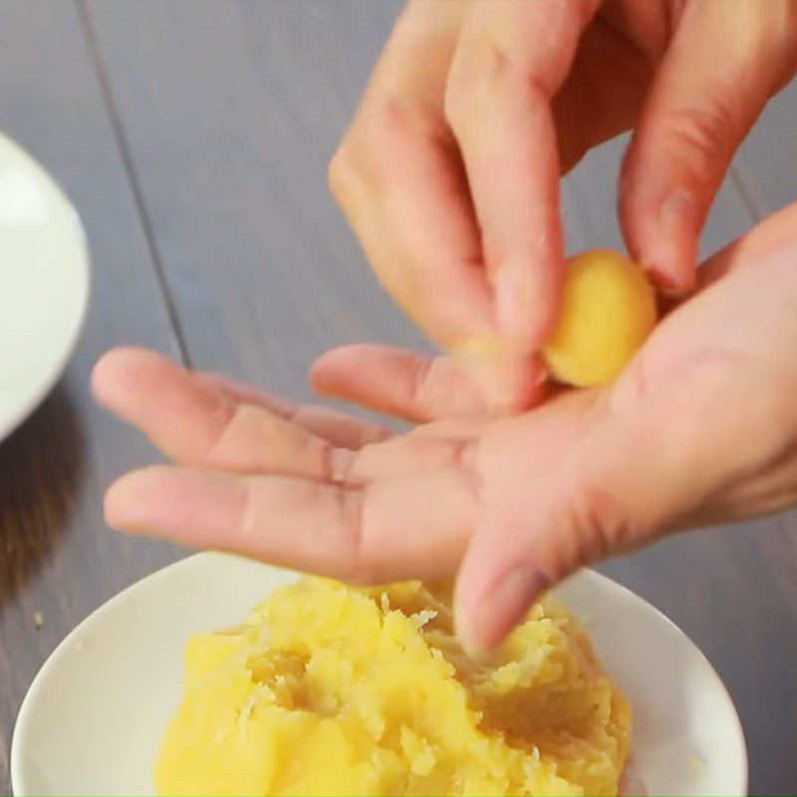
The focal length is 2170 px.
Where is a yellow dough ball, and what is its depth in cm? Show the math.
Pixel: (600, 319)
Endpoints: (574, 386), (624, 256)
Size in the image = √((624 - 574)² + (386 - 256)²) = 139 px
Actual size ≈ 2.8 cm
Depth = focal length × actual size / size in the image = 2170 × 2.8 / 139 = 43.7 cm
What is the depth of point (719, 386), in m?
0.387
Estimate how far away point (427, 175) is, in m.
0.455
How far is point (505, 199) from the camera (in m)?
0.425
